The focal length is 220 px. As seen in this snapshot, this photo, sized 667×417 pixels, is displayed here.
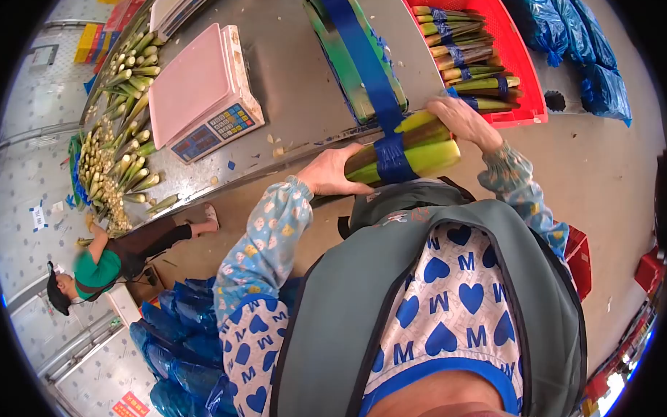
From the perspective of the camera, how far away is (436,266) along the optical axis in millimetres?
186

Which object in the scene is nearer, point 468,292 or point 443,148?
point 468,292

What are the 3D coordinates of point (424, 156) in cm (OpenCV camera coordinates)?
(13.0, -7.4, 29.5)

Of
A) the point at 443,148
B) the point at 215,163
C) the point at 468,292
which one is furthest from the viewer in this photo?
the point at 215,163

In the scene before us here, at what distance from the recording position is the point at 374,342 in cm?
15.0

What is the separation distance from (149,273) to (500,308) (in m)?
3.24

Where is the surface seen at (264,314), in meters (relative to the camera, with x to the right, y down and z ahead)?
(-0.089, 0.136, 0.254)

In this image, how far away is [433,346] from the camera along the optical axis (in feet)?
0.43

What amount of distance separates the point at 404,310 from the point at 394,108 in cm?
30.5

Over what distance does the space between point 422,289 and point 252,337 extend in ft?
0.64

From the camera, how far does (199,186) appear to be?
2.042 feet

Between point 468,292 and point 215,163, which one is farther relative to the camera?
point 215,163

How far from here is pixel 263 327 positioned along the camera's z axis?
0.23 m

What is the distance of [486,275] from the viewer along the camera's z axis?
15.6 centimetres

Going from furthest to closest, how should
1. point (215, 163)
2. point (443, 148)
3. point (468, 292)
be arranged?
point (215, 163)
point (443, 148)
point (468, 292)

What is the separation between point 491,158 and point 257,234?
0.37 metres

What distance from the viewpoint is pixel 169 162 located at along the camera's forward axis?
25.07 inches

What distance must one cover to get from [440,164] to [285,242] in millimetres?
266

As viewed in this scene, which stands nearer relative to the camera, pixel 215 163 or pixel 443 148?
pixel 443 148

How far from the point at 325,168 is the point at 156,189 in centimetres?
76.1

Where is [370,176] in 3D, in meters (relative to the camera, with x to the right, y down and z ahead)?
(0.061, -0.052, 0.358)

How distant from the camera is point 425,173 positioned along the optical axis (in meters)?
0.32

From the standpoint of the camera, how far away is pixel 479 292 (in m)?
0.15
